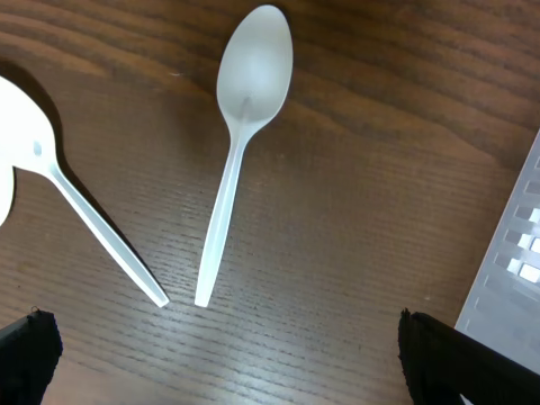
the white perforated plastic tray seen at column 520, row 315 horizontal side vs hand:
Right
the white perforated plastic tray along-axis distance ahead of gripper:
63 millimeters
